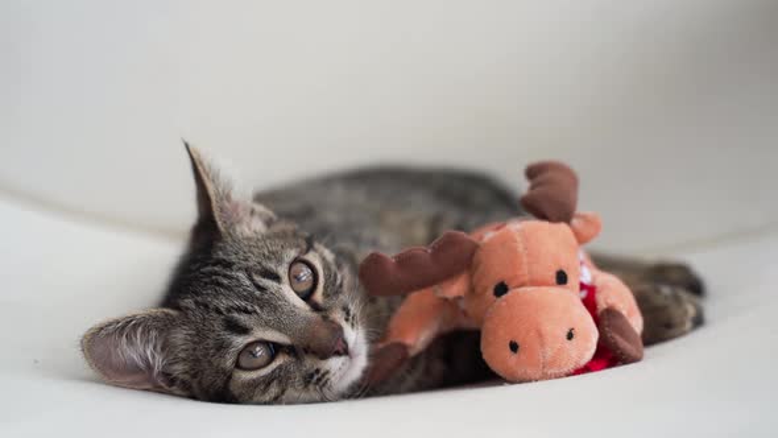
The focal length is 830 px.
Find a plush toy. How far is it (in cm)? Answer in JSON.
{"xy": [513, 292], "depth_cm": 28.0}
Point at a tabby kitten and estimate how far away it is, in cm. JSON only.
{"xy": [314, 300], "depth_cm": 32.5}
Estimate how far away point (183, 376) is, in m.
0.319
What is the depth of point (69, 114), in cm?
40.4
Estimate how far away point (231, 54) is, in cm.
42.0
